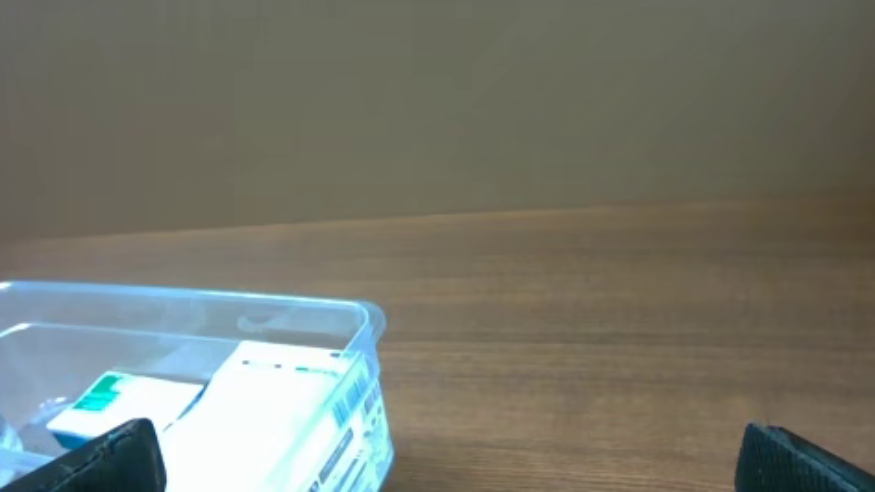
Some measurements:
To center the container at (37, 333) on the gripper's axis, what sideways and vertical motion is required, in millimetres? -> left 299 mm / down 165 mm
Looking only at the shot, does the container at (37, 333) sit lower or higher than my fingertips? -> higher
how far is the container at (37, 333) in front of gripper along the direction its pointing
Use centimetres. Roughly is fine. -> 27 cm
